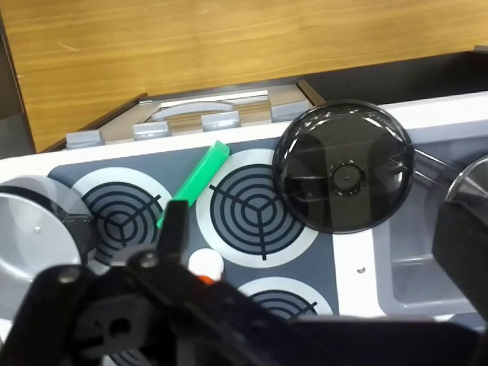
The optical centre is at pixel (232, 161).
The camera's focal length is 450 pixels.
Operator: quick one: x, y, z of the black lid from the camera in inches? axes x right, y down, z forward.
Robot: (3.8, -0.3, 15.2)
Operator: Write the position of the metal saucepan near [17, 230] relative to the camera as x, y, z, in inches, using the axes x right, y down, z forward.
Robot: (-8.2, 2.6, 17.4)
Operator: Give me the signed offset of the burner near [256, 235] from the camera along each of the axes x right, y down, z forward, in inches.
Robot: (1.0, 2.7, 16.9)
